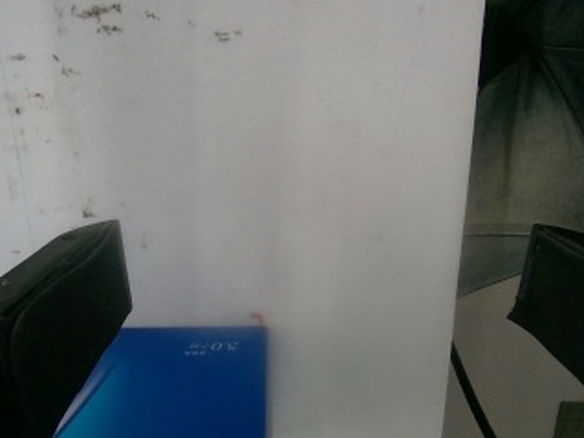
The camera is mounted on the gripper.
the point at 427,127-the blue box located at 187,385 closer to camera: The blue box located at 187,385
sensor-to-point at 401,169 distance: 26.8 centimetres
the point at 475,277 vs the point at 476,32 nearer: The point at 476,32
